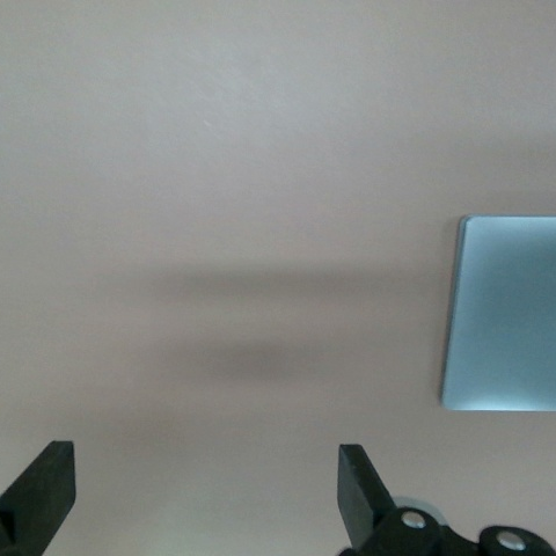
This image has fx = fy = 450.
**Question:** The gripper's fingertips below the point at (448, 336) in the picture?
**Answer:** yes

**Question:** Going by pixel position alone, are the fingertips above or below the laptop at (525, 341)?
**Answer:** below

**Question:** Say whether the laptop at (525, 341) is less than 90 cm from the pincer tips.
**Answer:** yes

